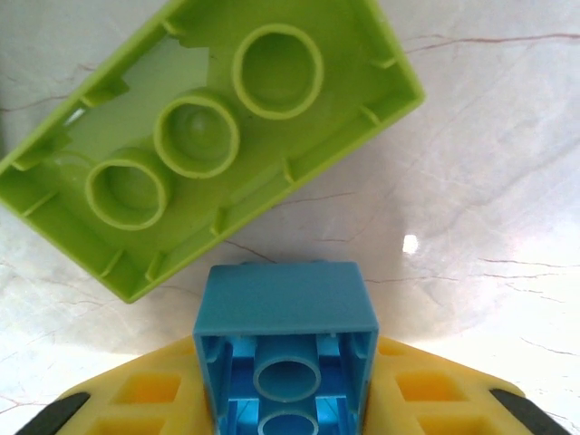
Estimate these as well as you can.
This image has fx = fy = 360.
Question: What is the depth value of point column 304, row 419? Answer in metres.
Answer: approximately 0.078 m

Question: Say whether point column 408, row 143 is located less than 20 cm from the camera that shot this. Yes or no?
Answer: yes

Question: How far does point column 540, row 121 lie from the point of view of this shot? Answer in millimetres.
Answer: approximately 69 mm

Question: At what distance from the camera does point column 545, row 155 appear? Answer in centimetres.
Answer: approximately 7.3 cm

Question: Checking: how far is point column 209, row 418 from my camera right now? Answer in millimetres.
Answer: approximately 55 mm

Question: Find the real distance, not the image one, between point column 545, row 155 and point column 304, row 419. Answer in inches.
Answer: approximately 3.0 in

